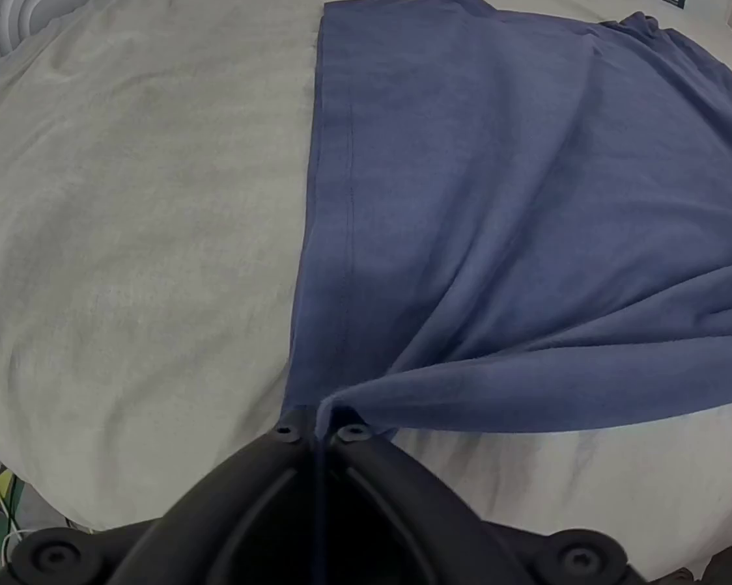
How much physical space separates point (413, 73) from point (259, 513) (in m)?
0.291

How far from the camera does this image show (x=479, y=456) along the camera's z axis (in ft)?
0.454

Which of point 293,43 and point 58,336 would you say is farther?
point 293,43

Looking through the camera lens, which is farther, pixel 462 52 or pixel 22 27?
pixel 22 27

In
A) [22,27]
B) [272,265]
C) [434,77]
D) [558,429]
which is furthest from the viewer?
[22,27]

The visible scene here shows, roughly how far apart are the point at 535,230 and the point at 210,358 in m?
0.170

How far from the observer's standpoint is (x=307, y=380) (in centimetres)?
14.4

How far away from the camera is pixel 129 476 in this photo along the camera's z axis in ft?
0.411

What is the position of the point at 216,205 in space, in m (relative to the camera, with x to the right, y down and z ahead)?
(-0.082, -0.047, 0.189)

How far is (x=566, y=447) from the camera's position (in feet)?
0.453

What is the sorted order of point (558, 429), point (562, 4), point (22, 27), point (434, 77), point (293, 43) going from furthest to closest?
point (22, 27), point (562, 4), point (293, 43), point (434, 77), point (558, 429)

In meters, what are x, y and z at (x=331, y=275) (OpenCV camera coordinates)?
(-0.015, -0.008, 0.166)

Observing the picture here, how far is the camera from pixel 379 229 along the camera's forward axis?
178 millimetres

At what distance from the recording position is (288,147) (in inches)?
8.36

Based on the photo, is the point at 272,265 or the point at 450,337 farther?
the point at 272,265

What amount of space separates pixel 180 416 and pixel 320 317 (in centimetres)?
7.4

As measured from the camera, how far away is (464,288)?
0.160 meters

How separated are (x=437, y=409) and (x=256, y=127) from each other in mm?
202

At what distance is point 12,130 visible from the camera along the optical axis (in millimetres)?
241

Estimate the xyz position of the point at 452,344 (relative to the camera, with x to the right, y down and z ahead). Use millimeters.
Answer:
(36, 22, 152)

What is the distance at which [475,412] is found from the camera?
132 mm

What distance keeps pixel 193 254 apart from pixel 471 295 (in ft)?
0.445

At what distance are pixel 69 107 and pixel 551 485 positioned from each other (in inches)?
18.06
